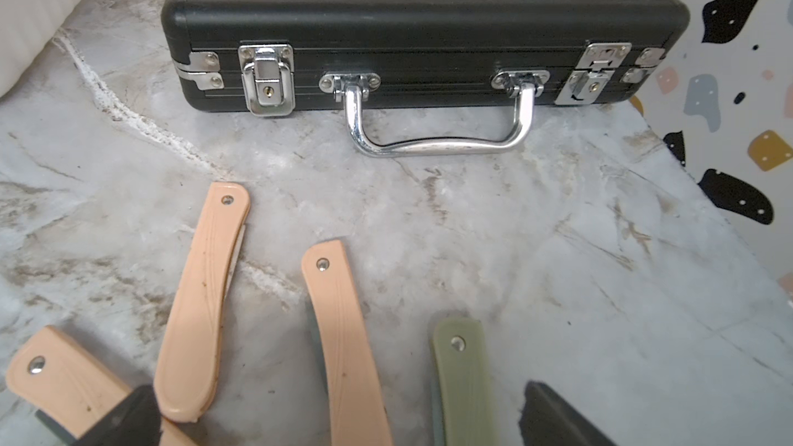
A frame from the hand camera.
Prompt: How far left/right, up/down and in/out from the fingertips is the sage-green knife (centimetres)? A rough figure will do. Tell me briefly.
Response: 4 cm to the right, 4 cm down and 2 cm forward in the gripper frame.

